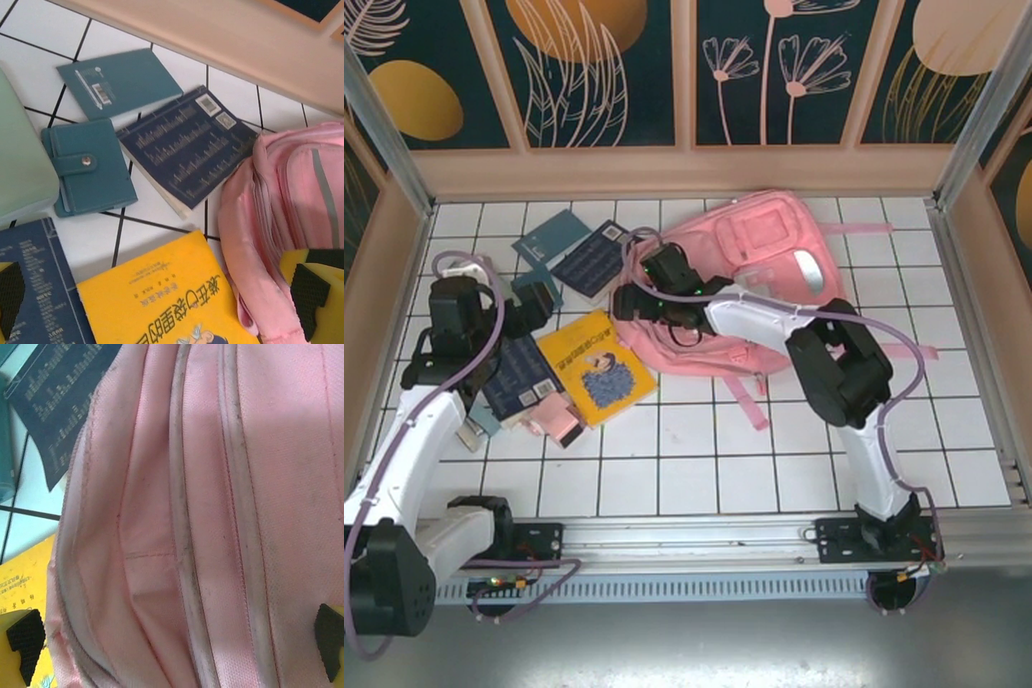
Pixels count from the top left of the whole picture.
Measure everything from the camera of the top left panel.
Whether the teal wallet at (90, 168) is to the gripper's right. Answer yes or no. No
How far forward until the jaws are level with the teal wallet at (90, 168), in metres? 0.194m
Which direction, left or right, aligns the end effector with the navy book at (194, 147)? Right
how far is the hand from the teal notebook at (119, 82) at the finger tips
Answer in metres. 0.324m
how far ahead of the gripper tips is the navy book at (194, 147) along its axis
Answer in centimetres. 27.7cm
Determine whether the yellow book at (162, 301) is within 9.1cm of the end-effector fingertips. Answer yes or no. No
